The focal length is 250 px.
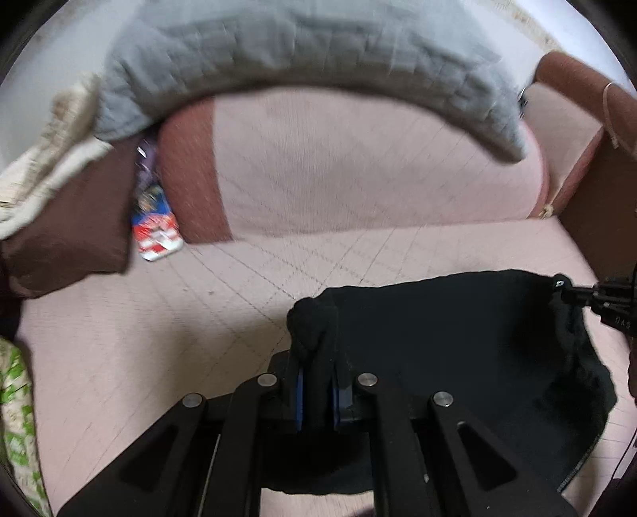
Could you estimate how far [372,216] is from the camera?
0.337m

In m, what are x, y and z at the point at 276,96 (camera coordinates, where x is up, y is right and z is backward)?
(0.205, -0.048, -0.237)

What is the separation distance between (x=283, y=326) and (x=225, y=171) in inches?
7.48

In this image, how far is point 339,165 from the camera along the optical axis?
0.282m

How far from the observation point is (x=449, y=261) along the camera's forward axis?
30.1 centimetres

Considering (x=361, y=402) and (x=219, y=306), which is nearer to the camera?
(x=361, y=402)

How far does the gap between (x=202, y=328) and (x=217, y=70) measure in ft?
0.924

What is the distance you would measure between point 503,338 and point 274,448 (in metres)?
0.174

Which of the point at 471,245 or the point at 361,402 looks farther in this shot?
the point at 471,245

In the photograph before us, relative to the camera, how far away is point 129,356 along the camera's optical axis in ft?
0.615

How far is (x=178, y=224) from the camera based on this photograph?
295 mm

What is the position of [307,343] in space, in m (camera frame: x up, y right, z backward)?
(-0.039, -0.004, -0.121)

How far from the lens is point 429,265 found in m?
0.293

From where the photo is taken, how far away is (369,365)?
0.123 m

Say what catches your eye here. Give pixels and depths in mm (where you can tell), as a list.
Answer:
- brown cushion [75, 222]
- grey quilted blanket [299, 43]
- black pants [458, 350]: 134 mm
- pink quilted sofa seat [159, 317]: 223 mm

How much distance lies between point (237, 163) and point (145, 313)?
203 mm

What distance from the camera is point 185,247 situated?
29.5 centimetres

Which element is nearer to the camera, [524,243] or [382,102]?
[382,102]
